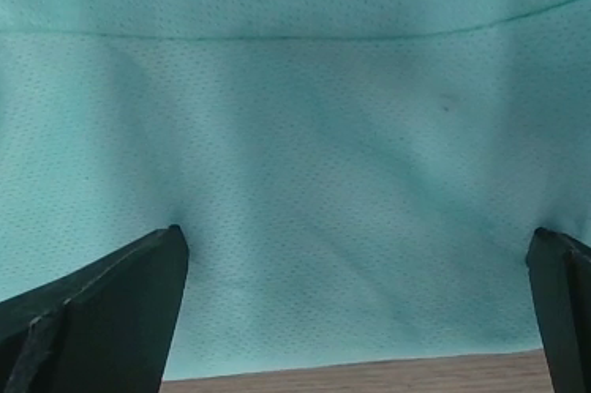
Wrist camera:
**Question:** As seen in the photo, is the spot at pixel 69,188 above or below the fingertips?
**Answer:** above

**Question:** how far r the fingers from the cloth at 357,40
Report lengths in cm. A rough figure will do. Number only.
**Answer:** 5

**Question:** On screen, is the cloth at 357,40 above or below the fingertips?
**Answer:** above

